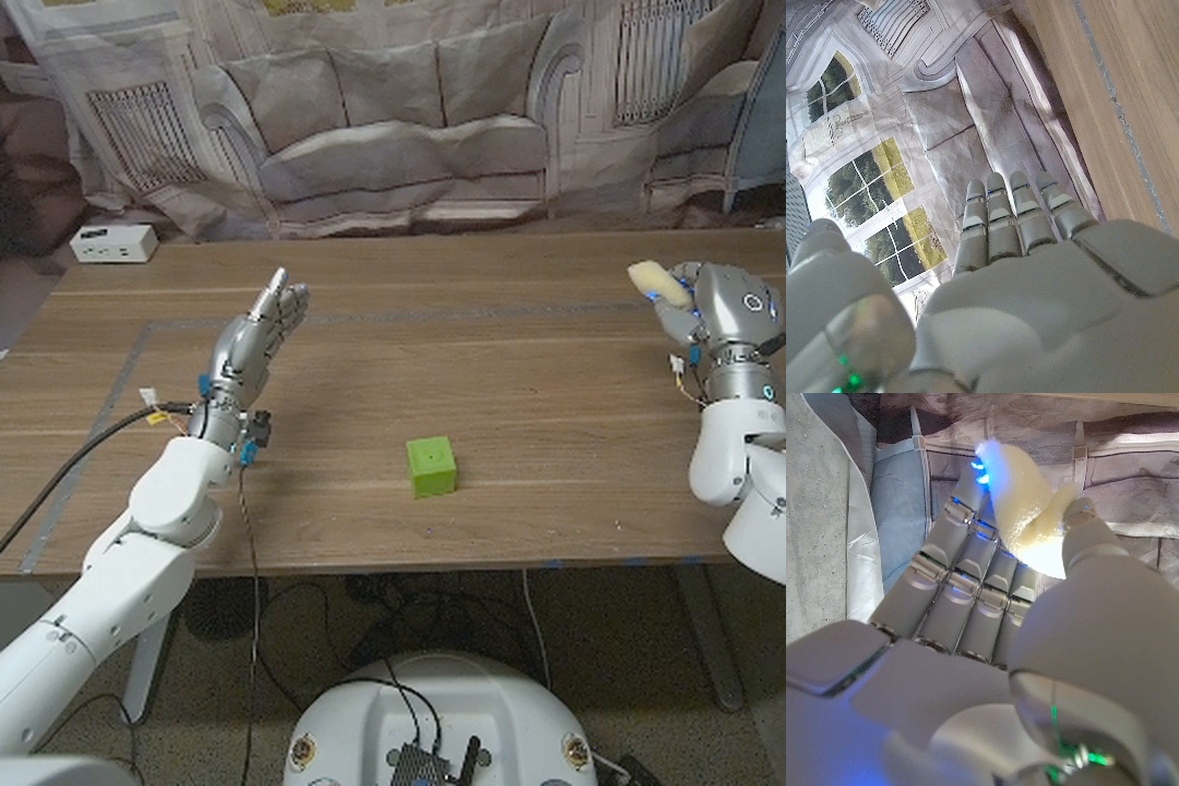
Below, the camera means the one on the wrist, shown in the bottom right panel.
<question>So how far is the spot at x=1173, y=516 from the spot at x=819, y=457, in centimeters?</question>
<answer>75.3 cm</answer>
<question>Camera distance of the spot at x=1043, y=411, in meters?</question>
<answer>0.489 m</answer>
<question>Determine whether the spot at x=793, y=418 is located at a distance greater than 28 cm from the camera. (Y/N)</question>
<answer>Y</answer>
